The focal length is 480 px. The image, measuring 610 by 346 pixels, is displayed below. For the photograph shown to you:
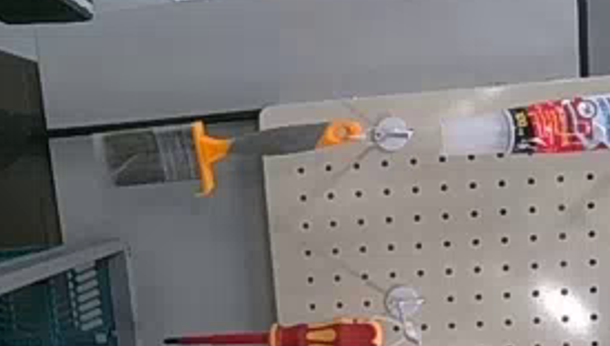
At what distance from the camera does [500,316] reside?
18.88 inches

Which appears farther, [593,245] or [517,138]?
[593,245]

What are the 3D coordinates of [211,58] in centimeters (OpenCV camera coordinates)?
(-10.1, -12.5, 54.2)

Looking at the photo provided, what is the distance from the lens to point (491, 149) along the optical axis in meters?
0.380

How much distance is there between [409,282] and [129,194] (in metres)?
0.330

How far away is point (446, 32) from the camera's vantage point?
0.505m

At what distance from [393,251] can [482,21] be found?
25.7cm

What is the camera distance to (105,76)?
1.833 ft

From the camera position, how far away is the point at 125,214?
56.4cm

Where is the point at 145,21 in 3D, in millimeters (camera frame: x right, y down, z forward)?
(-175, -167, 550)

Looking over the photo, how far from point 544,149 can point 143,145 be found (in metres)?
0.335

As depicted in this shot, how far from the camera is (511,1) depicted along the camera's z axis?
49.5 centimetres

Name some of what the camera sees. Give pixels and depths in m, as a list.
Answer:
- crate (43, 342): 0.433 m
- red glue tube (577, 123): 0.367 m

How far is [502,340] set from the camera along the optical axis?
481 mm

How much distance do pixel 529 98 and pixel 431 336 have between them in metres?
0.262

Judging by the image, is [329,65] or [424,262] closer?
[424,262]

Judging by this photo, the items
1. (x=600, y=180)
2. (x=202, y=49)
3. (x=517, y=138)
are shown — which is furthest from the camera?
(x=202, y=49)

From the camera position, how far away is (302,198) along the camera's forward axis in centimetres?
50.4
